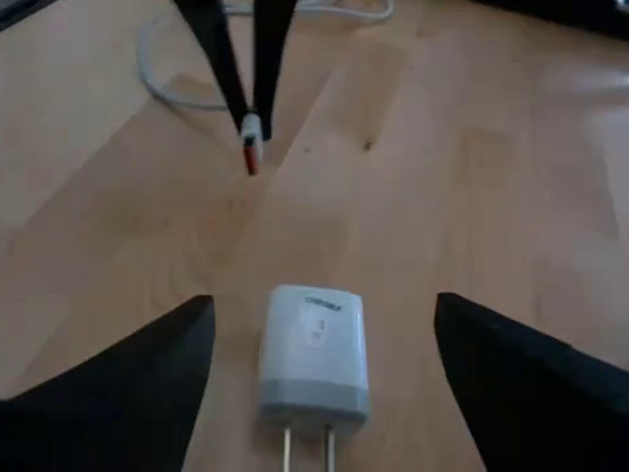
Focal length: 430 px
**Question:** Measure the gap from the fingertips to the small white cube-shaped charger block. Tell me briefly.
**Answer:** 1.5 centimetres.

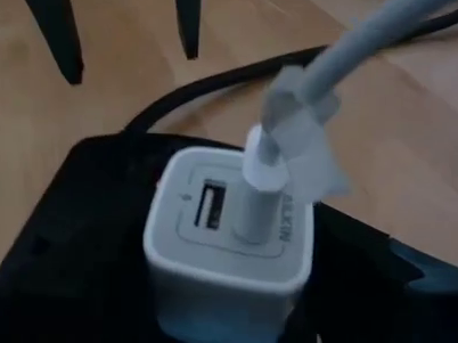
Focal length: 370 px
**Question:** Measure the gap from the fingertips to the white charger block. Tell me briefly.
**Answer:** 3.6 centimetres.

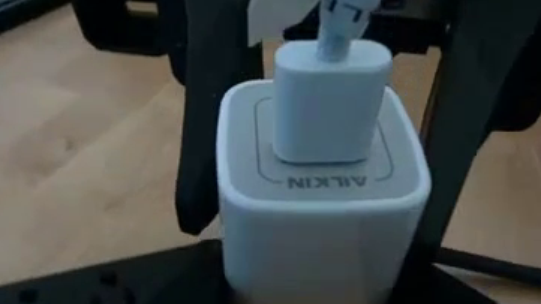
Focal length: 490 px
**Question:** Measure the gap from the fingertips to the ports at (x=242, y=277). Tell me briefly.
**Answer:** 2.8 centimetres.

